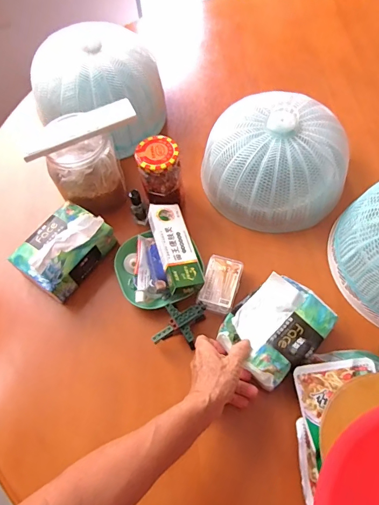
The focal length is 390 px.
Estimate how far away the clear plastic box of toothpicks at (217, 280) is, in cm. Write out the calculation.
Opposite edges: (229, 258), (213, 311)
Real size ≈ 8.4 cm
Size in pixels = sqrt((229 - 213)^2 + (311 - 258)^2) = 55 px
Distance = focal length * real size / size in pixels = 390 * 8.4 / 55 = 59.6 cm
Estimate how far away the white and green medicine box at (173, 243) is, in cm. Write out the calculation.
Opposite edges: (162, 204), (188, 286)
Real size ≈ 13.0 cm
Size in pixels = sqrt((188 - 162)^2 + (286 - 204)^2) = 86 px
Distance = focal length * real size / size in pixels = 390 * 13.0 / 86 = 59.0 cm
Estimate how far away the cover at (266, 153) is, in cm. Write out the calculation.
Opposite edges: (201, 163), (349, 163)
Real size ≈ 24.4 cm
Size in pixels = 349 - 201 = 148 px
Distance = focal length * real size / size in pixels = 390 * 24.4 / 148 = 64.3 cm
